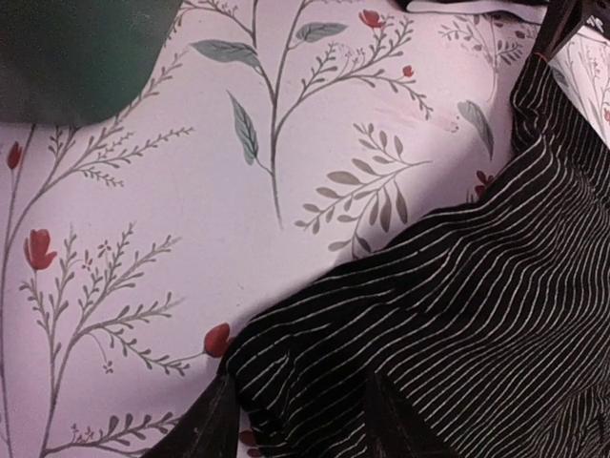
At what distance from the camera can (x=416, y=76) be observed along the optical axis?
12.2cm

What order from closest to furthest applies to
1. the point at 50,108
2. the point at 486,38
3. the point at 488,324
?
the point at 50,108 → the point at 488,324 → the point at 486,38

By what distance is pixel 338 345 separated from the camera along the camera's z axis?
0.314ft

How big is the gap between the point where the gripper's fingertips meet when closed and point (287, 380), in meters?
0.006

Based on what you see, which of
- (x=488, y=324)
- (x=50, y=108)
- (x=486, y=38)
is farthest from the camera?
(x=486, y=38)

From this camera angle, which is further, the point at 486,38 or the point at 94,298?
the point at 486,38

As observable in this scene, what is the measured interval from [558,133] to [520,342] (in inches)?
4.07

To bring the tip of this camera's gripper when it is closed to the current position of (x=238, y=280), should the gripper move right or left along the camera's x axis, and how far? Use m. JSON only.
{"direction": "left", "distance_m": 0.021}

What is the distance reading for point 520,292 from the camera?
0.10 meters

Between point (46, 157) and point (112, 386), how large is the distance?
0.288ft

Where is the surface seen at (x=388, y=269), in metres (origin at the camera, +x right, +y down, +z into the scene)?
(0.027, 0.014, 0.101)

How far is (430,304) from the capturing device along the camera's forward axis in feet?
0.33

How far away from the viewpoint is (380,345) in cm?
9.6

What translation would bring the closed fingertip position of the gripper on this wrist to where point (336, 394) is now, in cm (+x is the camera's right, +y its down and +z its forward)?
(1.1, 0.3, 0.1)

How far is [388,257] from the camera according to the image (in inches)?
3.95

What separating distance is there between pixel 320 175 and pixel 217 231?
1.54 inches

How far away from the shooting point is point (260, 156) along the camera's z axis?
10.8 cm

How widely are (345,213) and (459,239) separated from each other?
4.1 cm

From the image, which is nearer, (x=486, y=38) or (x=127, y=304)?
(x=127, y=304)

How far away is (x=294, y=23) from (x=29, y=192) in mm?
126

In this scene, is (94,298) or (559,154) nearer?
(94,298)

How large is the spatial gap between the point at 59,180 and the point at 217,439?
101mm

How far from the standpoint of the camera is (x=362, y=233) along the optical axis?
10.9 centimetres

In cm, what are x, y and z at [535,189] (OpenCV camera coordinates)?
(8.8, -1.3, 10.1)

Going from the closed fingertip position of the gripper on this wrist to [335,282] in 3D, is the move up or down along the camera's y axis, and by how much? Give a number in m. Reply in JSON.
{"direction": "up", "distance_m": 0.034}

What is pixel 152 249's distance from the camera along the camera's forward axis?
9.8 cm

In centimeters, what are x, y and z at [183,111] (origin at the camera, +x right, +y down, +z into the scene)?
(-4.2, -4.0, 10.6)
